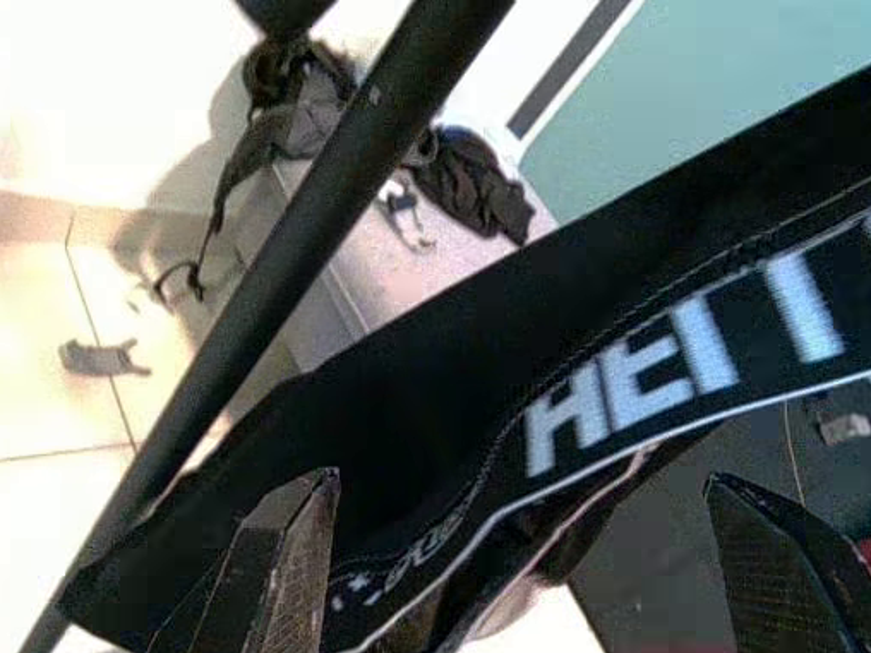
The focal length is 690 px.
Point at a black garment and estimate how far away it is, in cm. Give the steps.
Position in the image: (462, 179)
Endpoints: (437, 153), (527, 232)
Size in the image = sqrt((527 - 437)^2 + (232 - 153)^2) = 120 px
Actual size: about 16.5 cm
Depth = focal length * actual size / size in the image = 690 * 16.5 / 120 = 94.9 cm
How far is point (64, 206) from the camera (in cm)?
89.5
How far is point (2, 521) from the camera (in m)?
0.727
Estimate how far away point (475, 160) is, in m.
0.917
